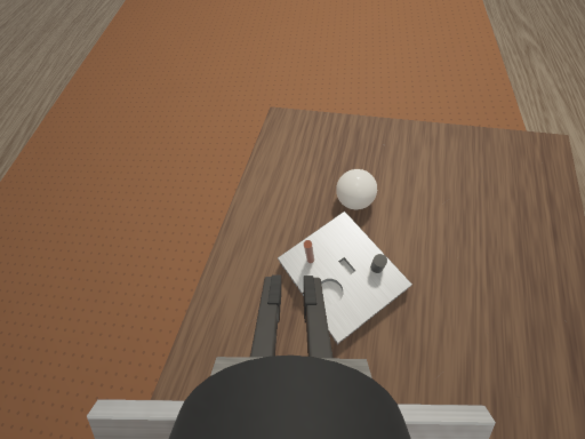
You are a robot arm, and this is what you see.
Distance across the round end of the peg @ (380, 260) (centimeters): 1
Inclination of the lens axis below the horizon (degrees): 62
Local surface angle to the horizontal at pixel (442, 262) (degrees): 0
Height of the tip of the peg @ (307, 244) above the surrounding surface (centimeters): 4
